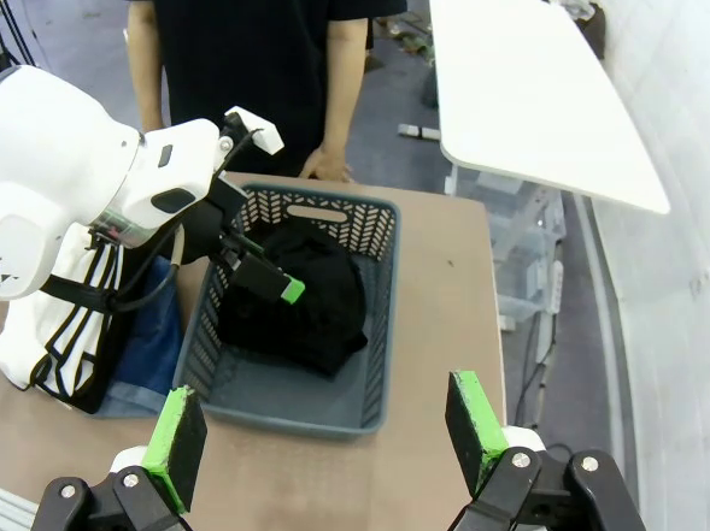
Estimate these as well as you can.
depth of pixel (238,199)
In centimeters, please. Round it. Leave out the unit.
37
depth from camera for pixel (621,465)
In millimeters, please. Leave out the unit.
1348
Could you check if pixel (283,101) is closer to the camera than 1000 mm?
Yes
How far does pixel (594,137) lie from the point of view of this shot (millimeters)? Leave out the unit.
949
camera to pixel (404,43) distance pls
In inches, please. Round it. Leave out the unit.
104
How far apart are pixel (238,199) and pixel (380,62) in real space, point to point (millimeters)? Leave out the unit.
2420
